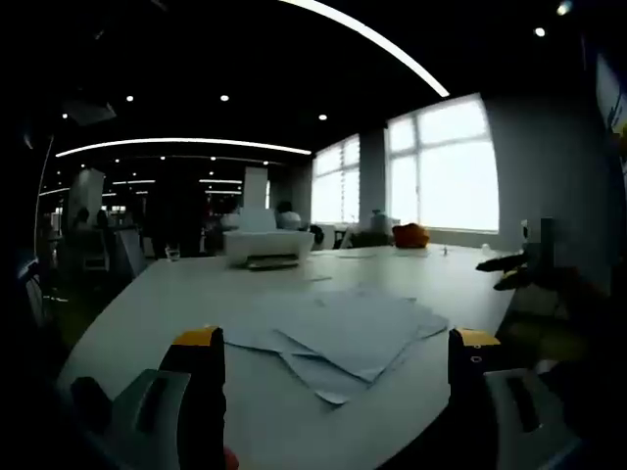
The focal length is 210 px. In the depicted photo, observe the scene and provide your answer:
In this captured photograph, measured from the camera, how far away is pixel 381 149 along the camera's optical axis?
10.379 ft

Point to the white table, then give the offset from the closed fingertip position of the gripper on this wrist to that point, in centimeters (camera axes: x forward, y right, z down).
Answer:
(176, 294), offset (31.2, -42.9, 11.2)

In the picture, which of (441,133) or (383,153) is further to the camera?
(383,153)

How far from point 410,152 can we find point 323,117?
1456mm

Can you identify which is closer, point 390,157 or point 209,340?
point 209,340

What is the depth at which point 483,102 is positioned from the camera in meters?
1.636

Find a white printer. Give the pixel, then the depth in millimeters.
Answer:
[266, 245], 912 millimeters

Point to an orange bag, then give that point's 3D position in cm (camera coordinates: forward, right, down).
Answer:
(411, 235), at (166.9, 67.8, -0.2)

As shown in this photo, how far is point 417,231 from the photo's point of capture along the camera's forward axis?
165.6cm

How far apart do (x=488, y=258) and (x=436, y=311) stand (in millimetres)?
1046

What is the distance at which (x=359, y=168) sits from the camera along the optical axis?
3.658m

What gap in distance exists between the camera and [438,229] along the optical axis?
241.7 cm

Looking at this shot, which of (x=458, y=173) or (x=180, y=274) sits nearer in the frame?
(x=180, y=274)

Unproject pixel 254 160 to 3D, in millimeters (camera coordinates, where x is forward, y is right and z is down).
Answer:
(4997, -2089, -2028)

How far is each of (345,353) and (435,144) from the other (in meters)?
2.906

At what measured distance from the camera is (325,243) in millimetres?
3875

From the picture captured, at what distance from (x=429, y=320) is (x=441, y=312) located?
0.058m

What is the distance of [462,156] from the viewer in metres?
2.063

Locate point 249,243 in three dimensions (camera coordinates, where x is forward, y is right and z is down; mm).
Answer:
(853, -362, 33)

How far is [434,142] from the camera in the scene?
2.391m
